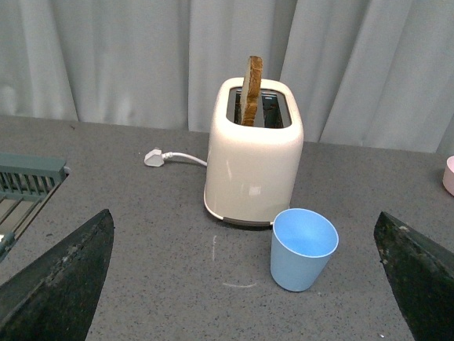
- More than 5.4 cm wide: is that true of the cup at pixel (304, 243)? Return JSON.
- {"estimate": true}
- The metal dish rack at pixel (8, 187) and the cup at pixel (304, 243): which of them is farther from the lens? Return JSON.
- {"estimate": "metal dish rack"}
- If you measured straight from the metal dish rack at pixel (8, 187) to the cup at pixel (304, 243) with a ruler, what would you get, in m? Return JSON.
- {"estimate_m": 0.56}
